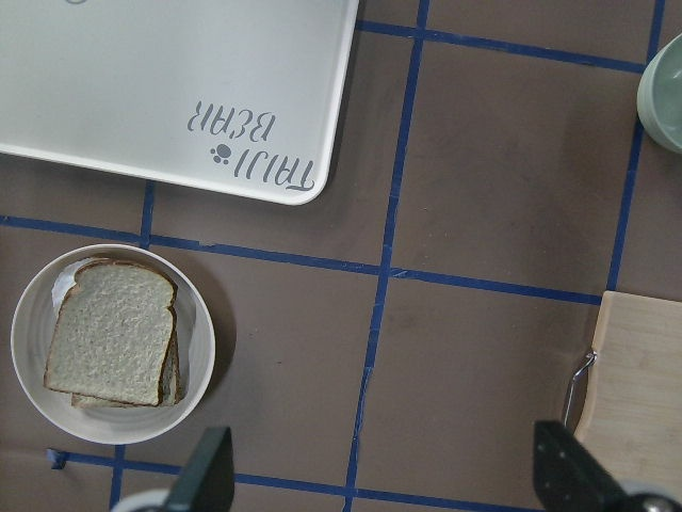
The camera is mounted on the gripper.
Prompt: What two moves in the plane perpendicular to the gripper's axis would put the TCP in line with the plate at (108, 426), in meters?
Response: The alignment correction needed for the plate at (108, 426) in the gripper's own frame is 0.251 m left and 0.151 m down.

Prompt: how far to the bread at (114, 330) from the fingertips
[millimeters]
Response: I'd put it at 385 mm.

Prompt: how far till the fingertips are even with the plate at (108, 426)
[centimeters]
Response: 32.5 cm from the fingertips.

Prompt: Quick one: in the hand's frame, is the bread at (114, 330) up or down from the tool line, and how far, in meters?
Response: For the arm to point straight at the bread at (114, 330), its up/down shift in the gripper's own frame is 0.047 m down.

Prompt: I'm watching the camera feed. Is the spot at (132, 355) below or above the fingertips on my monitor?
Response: In the photo, the spot at (132, 355) is above the fingertips.

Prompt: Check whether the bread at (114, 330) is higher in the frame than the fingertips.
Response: Yes.

